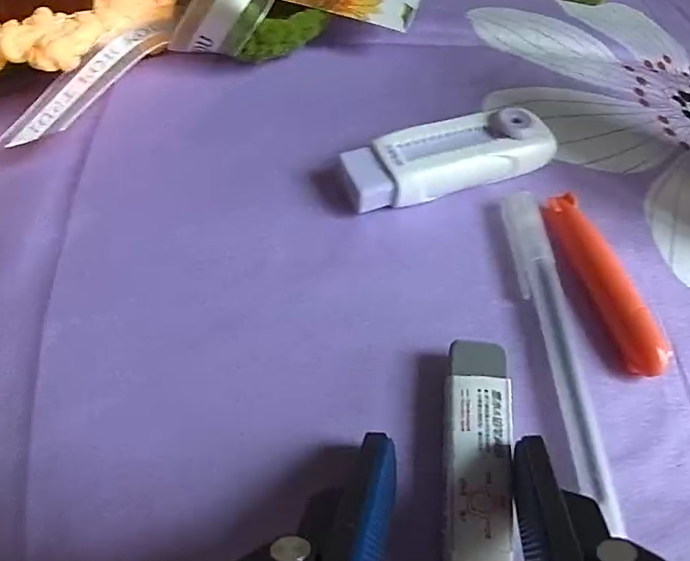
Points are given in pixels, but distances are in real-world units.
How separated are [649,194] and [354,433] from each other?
0.486 feet

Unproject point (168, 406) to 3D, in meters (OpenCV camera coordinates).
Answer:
(-0.048, 0.032, 0.132)

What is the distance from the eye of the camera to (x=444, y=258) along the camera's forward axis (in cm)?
16.0

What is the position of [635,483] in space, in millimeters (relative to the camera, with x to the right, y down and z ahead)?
(77, 56, 120)

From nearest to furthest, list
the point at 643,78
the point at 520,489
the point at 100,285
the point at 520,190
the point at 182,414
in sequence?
the point at 520,489, the point at 182,414, the point at 100,285, the point at 520,190, the point at 643,78

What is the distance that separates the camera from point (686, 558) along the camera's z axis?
0.348 ft

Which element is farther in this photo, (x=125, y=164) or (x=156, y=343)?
(x=125, y=164)

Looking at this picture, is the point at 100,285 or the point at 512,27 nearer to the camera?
the point at 100,285

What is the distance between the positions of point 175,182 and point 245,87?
54 mm

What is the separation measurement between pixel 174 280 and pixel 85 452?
0.185 feet

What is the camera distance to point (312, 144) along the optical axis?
0.185m

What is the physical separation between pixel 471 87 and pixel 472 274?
9.7 centimetres

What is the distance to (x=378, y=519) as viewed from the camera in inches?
3.74

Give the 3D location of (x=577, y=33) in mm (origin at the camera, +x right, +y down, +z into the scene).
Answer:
(118, -137, 243)

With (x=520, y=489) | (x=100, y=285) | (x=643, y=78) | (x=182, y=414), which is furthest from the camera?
(x=643, y=78)

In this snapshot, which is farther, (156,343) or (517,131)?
(517,131)

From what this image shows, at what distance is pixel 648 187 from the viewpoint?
184mm

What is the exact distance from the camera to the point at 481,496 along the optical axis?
0.112 meters

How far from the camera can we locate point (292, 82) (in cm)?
20.4

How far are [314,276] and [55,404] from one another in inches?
3.37

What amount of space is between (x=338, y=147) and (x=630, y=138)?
4.98 inches

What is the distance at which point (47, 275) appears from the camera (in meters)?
0.154

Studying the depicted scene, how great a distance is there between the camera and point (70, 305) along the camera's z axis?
0.148m
